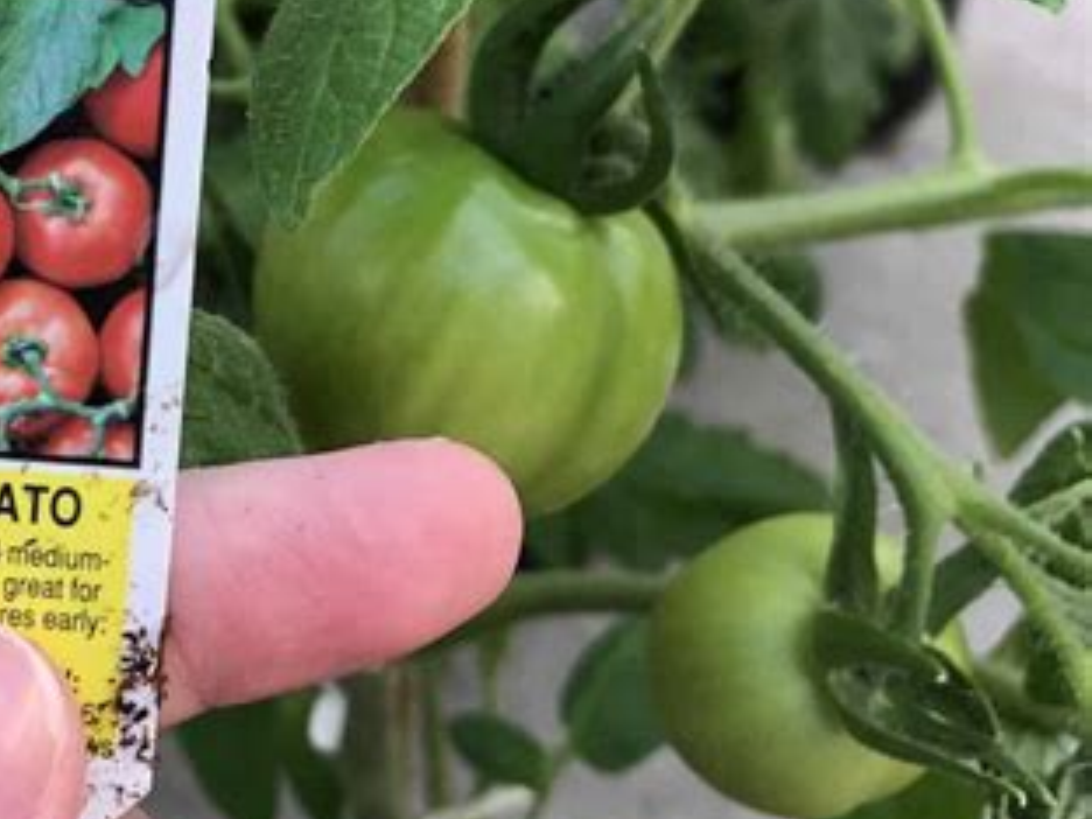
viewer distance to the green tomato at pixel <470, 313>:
40.9cm
